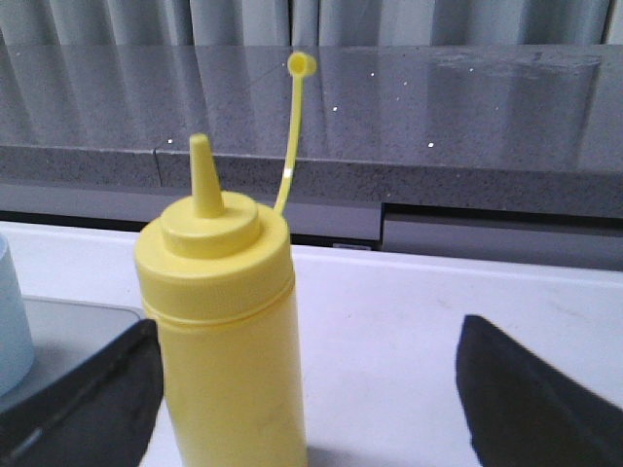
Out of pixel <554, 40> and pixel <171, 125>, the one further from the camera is pixel <554, 40>.
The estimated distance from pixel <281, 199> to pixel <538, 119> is 392 millimeters.
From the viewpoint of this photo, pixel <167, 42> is 1099 millimeters away.
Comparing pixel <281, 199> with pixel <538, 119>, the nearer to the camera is pixel <281, 199>.
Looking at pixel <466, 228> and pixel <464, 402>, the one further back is pixel <466, 228>.
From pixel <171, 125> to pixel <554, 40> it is 765 millimeters.
